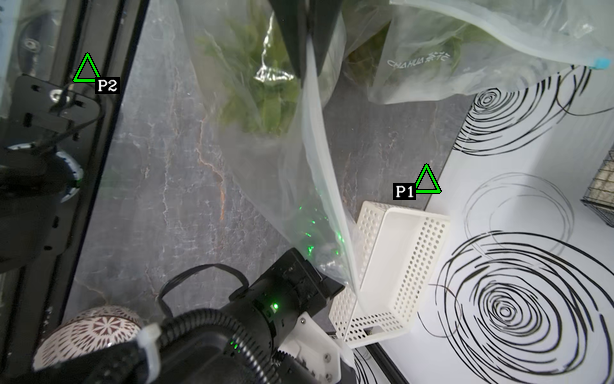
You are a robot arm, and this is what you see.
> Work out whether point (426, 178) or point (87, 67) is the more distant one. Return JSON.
{"value": "point (426, 178)"}
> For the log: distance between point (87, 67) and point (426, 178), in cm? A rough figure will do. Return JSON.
{"value_cm": 69}
